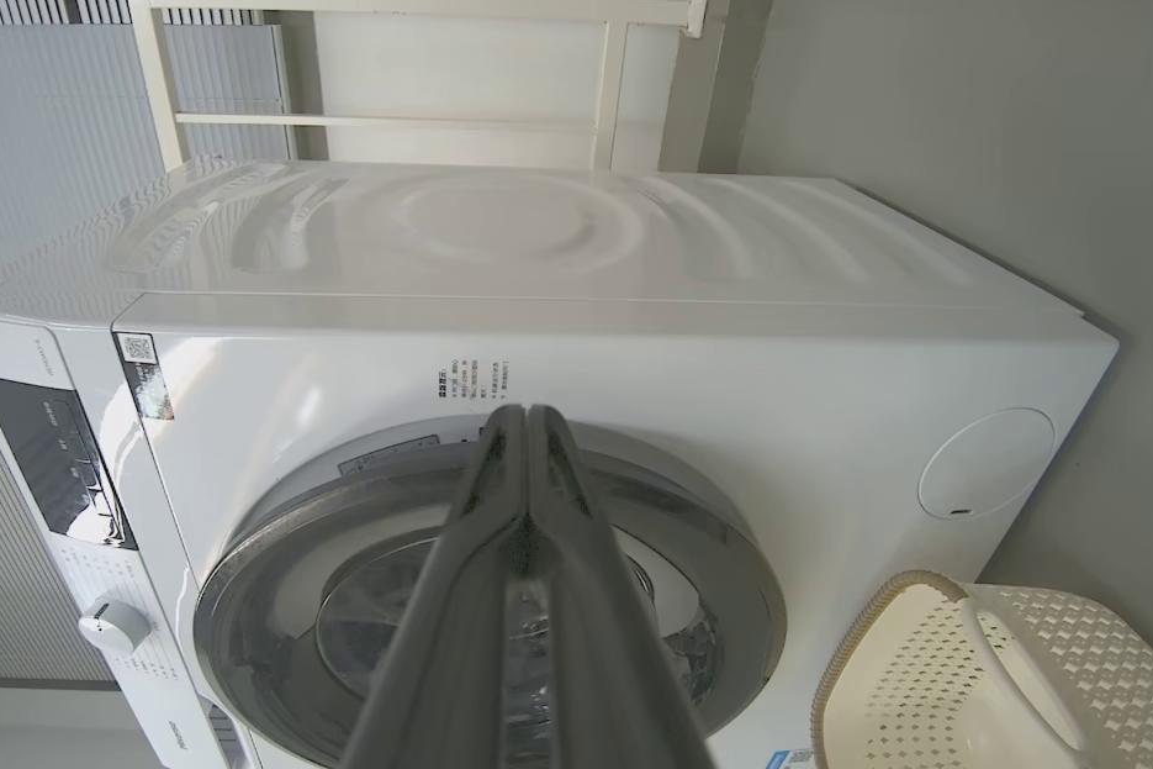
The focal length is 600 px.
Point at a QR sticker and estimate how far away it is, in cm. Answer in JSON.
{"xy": [138, 354], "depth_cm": 33.1}
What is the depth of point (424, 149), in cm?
108.5
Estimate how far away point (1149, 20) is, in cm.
38.7
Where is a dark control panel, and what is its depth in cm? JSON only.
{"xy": [46, 447], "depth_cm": 35.9}
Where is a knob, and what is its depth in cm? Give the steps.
Location: (115, 627)
Edge pixels: (91, 604), (137, 647)
Size in the image = sqrt((137 - 91)^2 + (647 - 604)^2) = 63 px
Physical size ≈ 4.5 cm
Depth = focal length * physical size / size in the image = 600 * 4.5 / 63 = 42.9 cm
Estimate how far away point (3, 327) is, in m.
0.322
